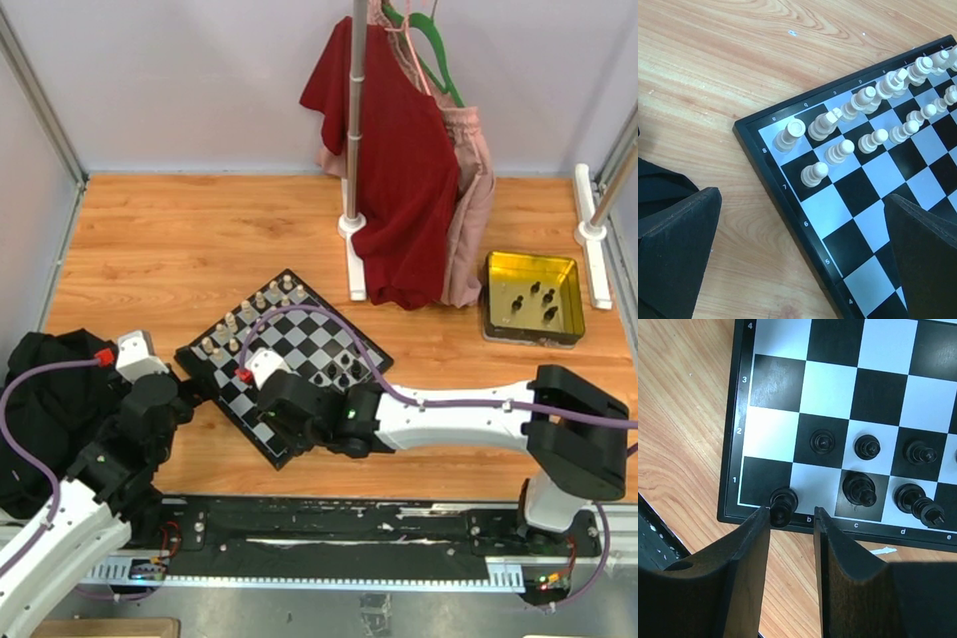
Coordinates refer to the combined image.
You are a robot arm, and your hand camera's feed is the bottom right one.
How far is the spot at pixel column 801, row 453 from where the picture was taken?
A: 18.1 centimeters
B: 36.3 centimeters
A
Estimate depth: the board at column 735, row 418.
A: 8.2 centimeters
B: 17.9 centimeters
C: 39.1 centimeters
B
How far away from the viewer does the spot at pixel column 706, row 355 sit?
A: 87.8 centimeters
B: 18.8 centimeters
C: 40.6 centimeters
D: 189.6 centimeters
B
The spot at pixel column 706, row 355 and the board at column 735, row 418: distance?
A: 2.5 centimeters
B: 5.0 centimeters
B
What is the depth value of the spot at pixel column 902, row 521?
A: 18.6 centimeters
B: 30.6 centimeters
A
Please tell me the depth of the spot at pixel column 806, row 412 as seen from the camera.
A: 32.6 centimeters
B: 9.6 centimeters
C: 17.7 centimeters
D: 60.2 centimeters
C
